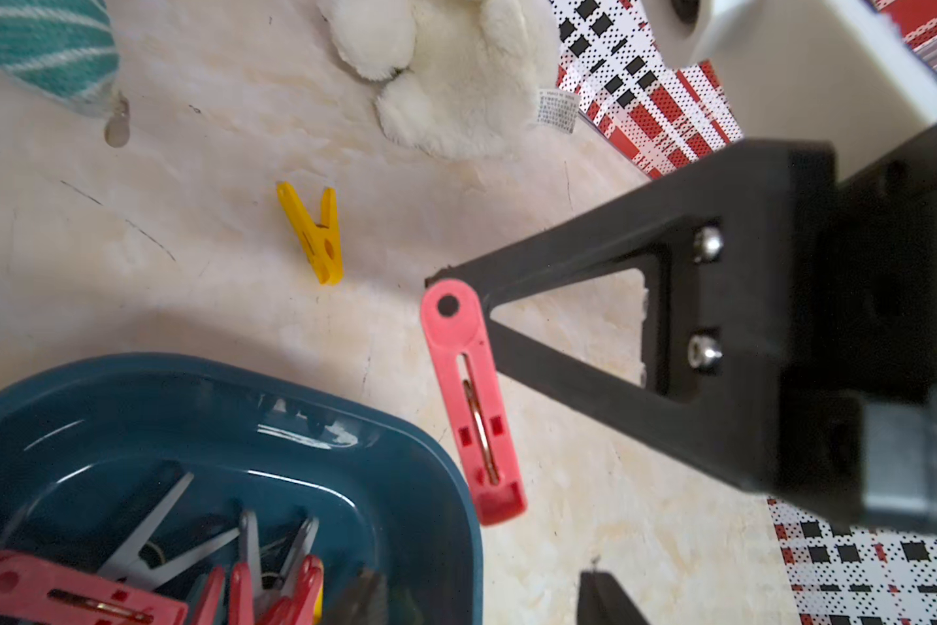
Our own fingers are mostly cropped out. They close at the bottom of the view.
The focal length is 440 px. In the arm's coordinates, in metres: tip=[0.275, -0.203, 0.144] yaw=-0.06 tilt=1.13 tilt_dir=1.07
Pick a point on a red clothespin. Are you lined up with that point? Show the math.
Red clothespin: at (453, 323)
Where the gripper would land if lowered vertically: (292, 598)
Error right in the image ≈ -0.025 m, ignoring height (the point only appears right of the landing spot because of the viewpoint)
Error up in the image ≈ 0.046 m
Image right, in the arm's axes = (cos(yaw), sin(yaw)) = (cos(-0.06), sin(-0.06)) = (0.998, -0.060)
Image up, in the arm's axes = (-sin(yaw), cos(yaw)) = (0.060, 0.998)
Move = error right * image right + error up * image up = -0.025 * (0.998, -0.060) + 0.046 * (0.060, 0.998) = (-0.022, 0.047) m
New position = tip + move = (0.275, -0.203) + (-0.022, 0.047) = (0.253, -0.156) m
Distance to move = sqrt((-0.022)^2 + 0.047^2) = 0.052 m
Lined up (within 0.02 m)? 0.052 >= 0.02, so no
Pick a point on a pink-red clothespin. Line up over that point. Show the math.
Pink-red clothespin: at (17, 585)
Where the gripper would land if lowered vertically: (292, 598)
Error right in the image ≈ -0.075 m
Error up in the image ≈ 0.002 m
Image right, in the arm's axes = (cos(yaw), sin(yaw)) = (cos(-0.06), sin(-0.06)) = (0.998, -0.060)
Image up, in the arm's axes = (-sin(yaw), cos(yaw)) = (0.060, 0.998)
Move = error right * image right + error up * image up = -0.075 * (0.998, -0.060) + 0.002 * (0.060, 0.998) = (-0.075, 0.006) m
New position = tip + move = (0.275, -0.203) + (-0.075, 0.006) = (0.200, -0.197) m
Distance to move = sqrt((-0.075)^2 + 0.006^2) = 0.075 m
Lined up to begin with (within 0.02 m)? 0.075 >= 0.02, so no
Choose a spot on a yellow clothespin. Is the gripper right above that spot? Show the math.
Yellow clothespin: at (323, 244)
Where the gripper would land if lowered vertically: (292, 598)
Error right in the image ≈ -0.010 m, ignoring height (the point only appears right of the landing spot because of the viewpoint)
Error up in the image ≈ 0.158 m
Image right, in the arm's axes = (cos(yaw), sin(yaw)) = (cos(-0.06), sin(-0.06)) = (0.998, -0.060)
Image up, in the arm's axes = (-sin(yaw), cos(yaw)) = (0.060, 0.998)
Move = error right * image right + error up * image up = -0.010 * (0.998, -0.060) + 0.158 * (0.060, 0.998) = (-0.001, 0.158) m
New position = tip + move = (0.275, -0.203) + (-0.001, 0.158) = (0.274, -0.045) m
Distance to move = sqrt((-0.001)^2 + 0.158^2) = 0.158 m
Lined up (within 0.02 m)? 0.158 >= 0.02, so no
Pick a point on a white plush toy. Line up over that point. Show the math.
White plush toy: at (453, 21)
Where the gripper would land if lowered vertically: (292, 598)
Error right in the image ≈ 0.023 m
Error up in the image ≈ 0.310 m
Image right, in the arm's axes = (cos(yaw), sin(yaw)) = (cos(-0.06), sin(-0.06)) = (0.998, -0.060)
Image up, in the arm's axes = (-sin(yaw), cos(yaw)) = (0.060, 0.998)
Move = error right * image right + error up * image up = 0.023 * (0.998, -0.060) + 0.310 * (0.060, 0.998) = (0.042, 0.308) m
New position = tip + move = (0.275, -0.203) + (0.042, 0.308) = (0.317, 0.105) m
Distance to move = sqrt(0.042^2 + 0.308^2) = 0.311 m
Lined up to begin with (within 0.02 m)? 0.311 >= 0.02, so no
